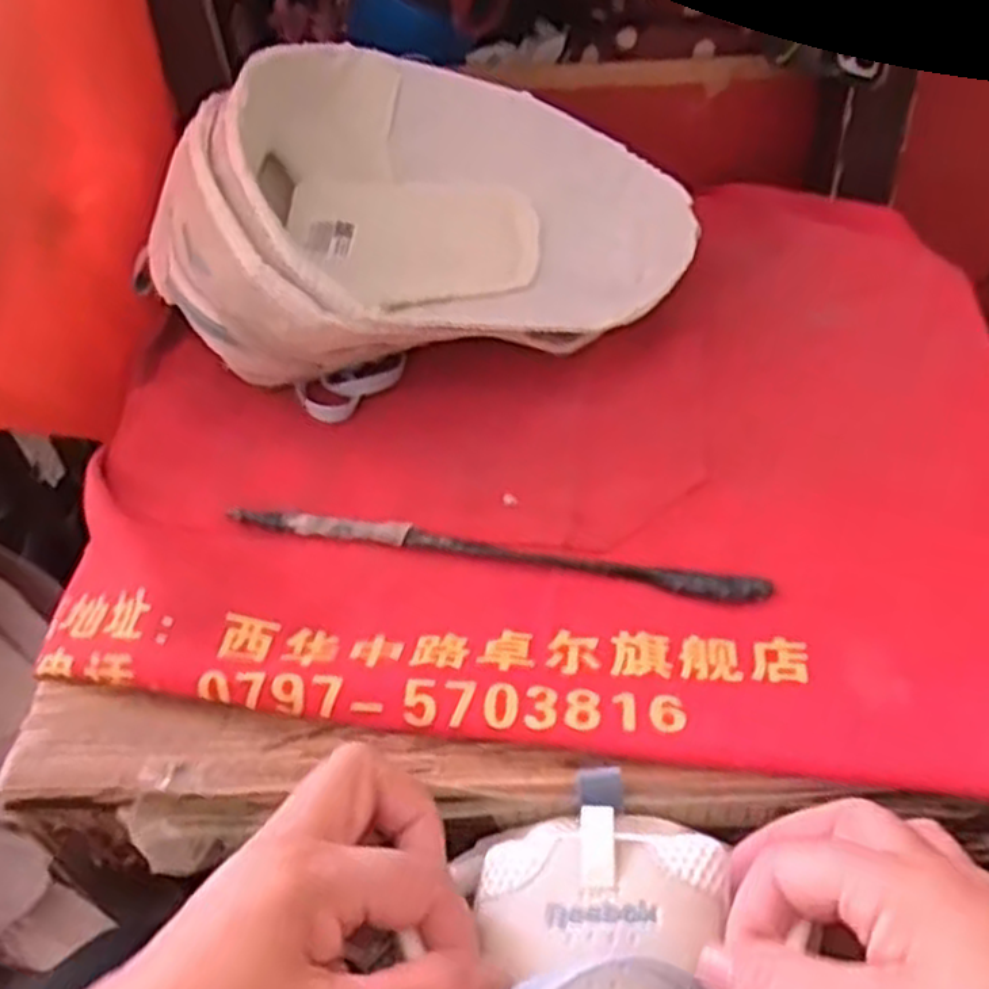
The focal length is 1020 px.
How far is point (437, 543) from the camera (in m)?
0.436
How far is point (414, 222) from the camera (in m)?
0.449
